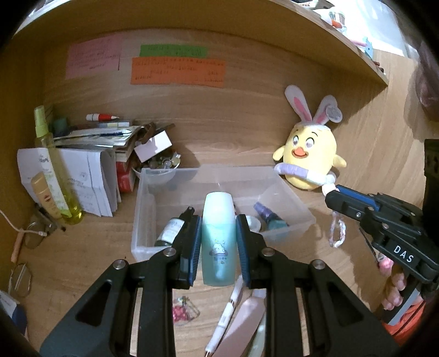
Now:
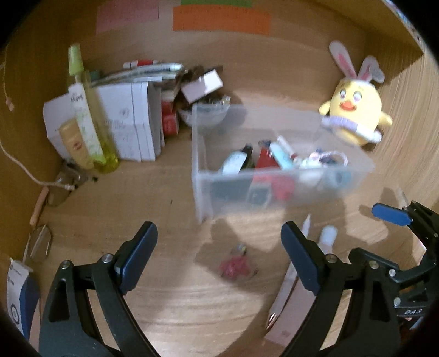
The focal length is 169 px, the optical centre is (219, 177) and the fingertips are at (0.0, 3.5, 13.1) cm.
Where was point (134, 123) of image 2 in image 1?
[92, 186]
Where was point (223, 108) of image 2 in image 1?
[171, 169]
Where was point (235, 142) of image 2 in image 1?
[185, 197]
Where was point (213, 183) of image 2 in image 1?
[149, 254]
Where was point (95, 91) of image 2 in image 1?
[58, 152]
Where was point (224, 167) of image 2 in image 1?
[163, 234]
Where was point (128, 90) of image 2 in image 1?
[85, 156]
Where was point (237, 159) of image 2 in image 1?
[175, 225]
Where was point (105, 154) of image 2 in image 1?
[70, 209]
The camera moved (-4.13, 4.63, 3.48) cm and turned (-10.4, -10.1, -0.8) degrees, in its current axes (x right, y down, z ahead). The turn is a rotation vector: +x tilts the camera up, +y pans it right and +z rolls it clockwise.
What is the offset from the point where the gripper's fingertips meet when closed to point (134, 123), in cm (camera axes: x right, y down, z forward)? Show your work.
Same point in image 1: (92, 186)
Lens distortion: too large to triangulate
Depth by eye ≈ 21.5 cm
Right of the camera ≈ -12.4 cm
Down from the camera ≈ -7.9 cm
From the fingertips = (right, down, depth) - fingertips = (-12.4, -7.9, 21.5) - (0.0, 3.5, 13.1) = (-12.4, -11.4, 8.4) cm
Between the fingers? no
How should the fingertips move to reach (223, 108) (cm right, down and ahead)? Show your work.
Same point in image 1: (171, 169)
Lens distortion: too large to triangulate
Depth by eye ≈ 25.5 cm
Right of the camera ≈ 0.6 cm
Down from the camera ≈ -11.0 cm
From the fingertips = (right, down, depth) - fingertips = (0.6, -11.0, 25.5) - (0.0, 3.5, 13.1) = (0.6, -14.5, 12.4) cm
Between the fingers? no
